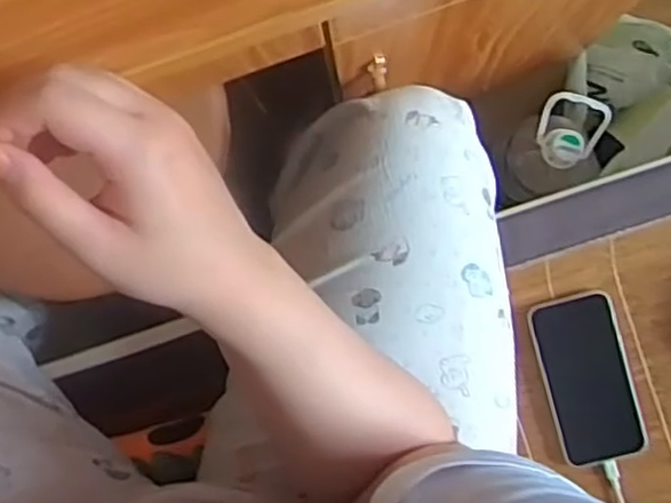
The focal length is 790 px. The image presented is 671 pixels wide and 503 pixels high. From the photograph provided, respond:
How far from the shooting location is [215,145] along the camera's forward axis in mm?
673

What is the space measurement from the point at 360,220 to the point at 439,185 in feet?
0.212

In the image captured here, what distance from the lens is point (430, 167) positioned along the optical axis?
58.2 cm

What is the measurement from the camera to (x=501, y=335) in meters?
0.578

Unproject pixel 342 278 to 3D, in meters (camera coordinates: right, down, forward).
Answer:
(0.005, 0.019, 0.565)

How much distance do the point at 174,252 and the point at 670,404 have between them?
493mm

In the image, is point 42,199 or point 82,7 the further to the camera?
point 82,7

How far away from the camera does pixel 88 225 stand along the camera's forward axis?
0.329 meters

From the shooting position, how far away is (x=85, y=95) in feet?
1.062

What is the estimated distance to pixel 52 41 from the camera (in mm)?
365

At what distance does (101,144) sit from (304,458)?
218 millimetres

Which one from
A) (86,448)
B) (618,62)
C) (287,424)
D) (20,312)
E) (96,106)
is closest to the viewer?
(96,106)

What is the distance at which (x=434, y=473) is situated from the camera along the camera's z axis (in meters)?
0.395

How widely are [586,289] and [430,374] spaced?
0.665 feet

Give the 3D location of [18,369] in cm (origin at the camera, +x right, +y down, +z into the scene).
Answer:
(-25.8, 9.7, 65.1)

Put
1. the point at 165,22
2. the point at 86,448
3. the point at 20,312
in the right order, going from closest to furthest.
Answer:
the point at 165,22 < the point at 86,448 < the point at 20,312

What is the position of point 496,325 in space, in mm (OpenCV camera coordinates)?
(117, 54, 577)

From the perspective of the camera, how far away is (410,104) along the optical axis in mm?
604

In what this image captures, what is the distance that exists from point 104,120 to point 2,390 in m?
0.385

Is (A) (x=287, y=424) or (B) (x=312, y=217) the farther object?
(B) (x=312, y=217)

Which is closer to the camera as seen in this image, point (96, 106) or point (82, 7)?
point (96, 106)

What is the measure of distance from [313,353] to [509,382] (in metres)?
0.219

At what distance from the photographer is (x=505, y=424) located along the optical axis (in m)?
0.559
